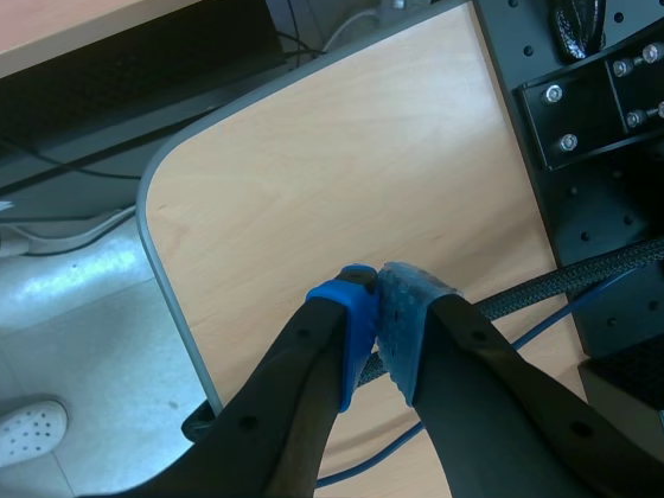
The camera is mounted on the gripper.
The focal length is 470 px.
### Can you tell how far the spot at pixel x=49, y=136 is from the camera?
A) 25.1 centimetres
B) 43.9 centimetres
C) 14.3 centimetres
B

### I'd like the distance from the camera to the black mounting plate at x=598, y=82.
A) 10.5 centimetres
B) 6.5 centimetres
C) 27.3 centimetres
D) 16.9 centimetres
C

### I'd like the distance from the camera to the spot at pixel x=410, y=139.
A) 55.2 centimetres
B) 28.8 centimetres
B

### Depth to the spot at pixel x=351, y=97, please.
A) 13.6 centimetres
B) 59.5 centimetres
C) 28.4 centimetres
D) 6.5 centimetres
C

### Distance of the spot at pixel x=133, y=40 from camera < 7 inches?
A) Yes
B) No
B

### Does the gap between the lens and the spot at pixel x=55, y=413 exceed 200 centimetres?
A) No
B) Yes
A

